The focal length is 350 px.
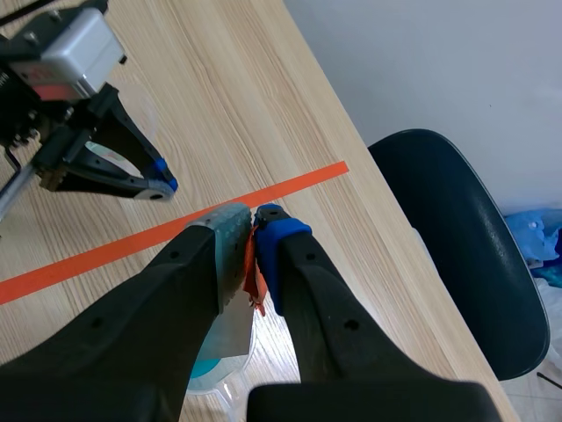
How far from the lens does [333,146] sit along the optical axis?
55.1cm

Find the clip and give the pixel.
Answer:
(254, 268)

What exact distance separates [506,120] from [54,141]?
134.7 centimetres

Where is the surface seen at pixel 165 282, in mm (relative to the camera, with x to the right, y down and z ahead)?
(-27, 16, 77)

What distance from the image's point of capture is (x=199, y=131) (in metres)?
0.455

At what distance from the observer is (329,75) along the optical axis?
1074 millimetres

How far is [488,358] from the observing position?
55.3 cm

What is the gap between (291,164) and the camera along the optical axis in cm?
50.2

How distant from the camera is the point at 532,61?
37.80 inches

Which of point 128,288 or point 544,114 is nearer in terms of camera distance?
point 128,288

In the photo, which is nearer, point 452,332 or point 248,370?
point 248,370

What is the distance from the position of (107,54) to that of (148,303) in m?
0.166

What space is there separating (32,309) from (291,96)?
43.5 centimetres

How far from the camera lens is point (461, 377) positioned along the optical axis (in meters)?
0.506

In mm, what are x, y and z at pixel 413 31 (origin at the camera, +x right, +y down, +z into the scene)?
(341, -477, 912)

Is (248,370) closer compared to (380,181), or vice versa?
(248,370)

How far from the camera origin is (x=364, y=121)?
1.251m

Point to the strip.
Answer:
(231, 328)

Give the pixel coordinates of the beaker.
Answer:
(215, 374)

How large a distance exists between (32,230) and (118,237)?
77 millimetres
